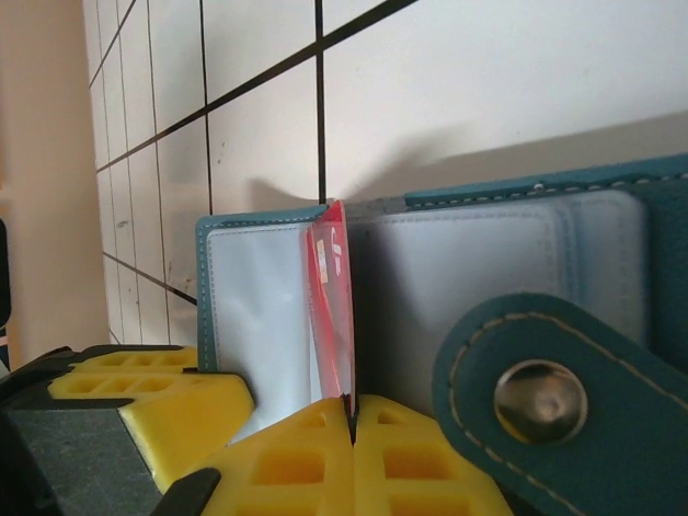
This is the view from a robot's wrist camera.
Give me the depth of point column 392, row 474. Roughly 0.067 m from the viewpoint.
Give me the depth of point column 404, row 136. Roughly 0.103 m from the viewpoint.
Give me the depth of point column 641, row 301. Roughly 0.055 m from the viewpoint.
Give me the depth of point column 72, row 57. Roughly 0.570 m from the viewpoint.
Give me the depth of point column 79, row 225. Roughly 0.593 m from the viewpoint.
